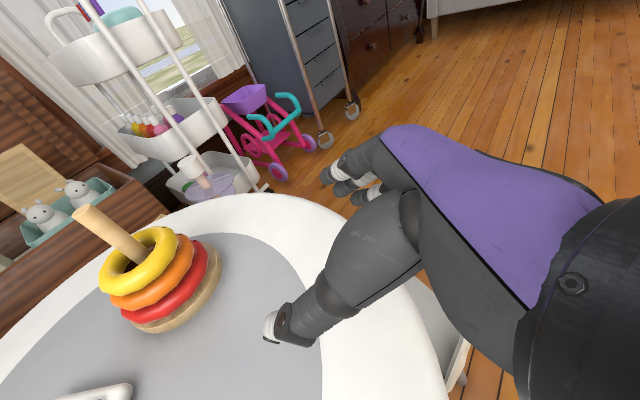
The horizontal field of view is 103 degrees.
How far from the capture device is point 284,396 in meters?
0.210

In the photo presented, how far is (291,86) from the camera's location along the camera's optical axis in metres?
1.213

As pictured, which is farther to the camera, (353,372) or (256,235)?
(256,235)

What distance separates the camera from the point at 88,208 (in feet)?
0.778

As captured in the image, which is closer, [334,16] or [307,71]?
[307,71]

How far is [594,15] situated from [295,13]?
1.886m

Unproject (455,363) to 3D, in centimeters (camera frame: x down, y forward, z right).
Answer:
(20.9, 32.5, 17.3)

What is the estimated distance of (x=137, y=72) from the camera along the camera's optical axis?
68.0 centimetres

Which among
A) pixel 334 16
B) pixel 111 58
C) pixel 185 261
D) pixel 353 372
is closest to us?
pixel 353 372

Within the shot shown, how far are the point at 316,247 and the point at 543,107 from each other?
1.305 metres

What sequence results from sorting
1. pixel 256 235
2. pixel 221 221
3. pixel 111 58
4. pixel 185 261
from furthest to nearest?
pixel 111 58 → pixel 221 221 → pixel 256 235 → pixel 185 261

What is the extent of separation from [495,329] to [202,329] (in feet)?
0.981

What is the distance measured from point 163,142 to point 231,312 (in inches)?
27.91

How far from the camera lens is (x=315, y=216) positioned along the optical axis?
1.149 ft

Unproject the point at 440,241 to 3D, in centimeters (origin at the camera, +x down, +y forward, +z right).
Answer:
(1.0, 6.4, 3.0)

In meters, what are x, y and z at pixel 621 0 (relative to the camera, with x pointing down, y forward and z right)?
(-1.240, 1.585, 1.874)

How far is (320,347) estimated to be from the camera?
229 millimetres

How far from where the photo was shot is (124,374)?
0.265 metres

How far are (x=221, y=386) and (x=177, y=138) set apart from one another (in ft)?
2.549

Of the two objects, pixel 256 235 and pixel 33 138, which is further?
pixel 33 138

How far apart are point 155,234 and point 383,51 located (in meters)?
1.806

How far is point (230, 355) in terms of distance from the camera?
0.247 meters

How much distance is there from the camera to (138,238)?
30.1cm
